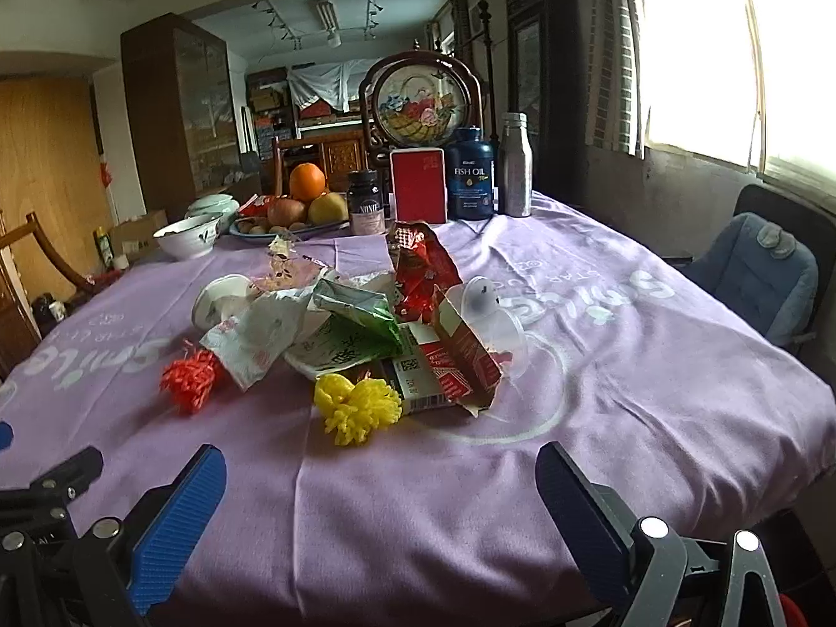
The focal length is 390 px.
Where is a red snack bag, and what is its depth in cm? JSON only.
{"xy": [423, 264], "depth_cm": 35.6}
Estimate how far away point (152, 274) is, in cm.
60.8
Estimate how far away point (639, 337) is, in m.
0.319
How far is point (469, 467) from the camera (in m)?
0.219
